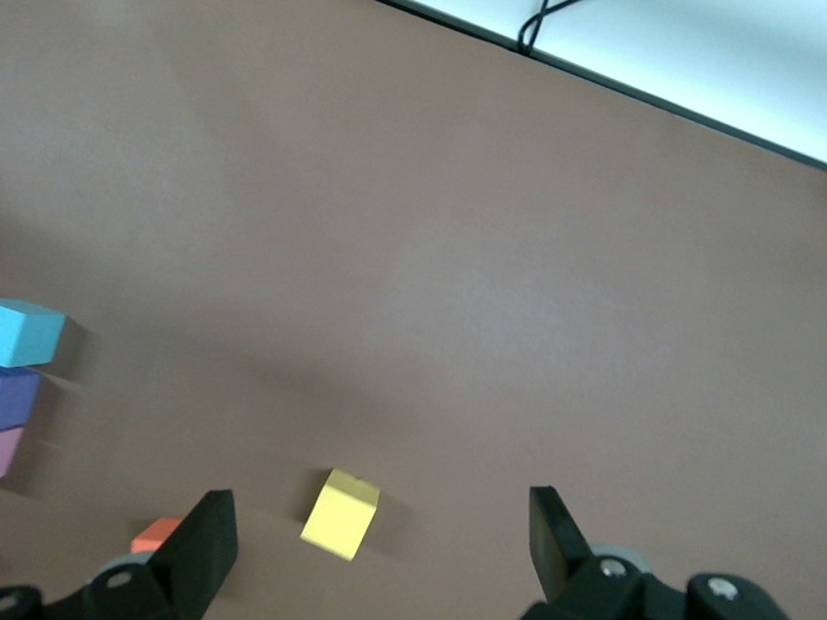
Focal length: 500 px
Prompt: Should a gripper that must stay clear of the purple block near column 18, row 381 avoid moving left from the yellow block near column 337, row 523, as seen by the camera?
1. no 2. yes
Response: 2

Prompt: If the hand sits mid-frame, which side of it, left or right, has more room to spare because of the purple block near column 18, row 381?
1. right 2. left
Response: 1

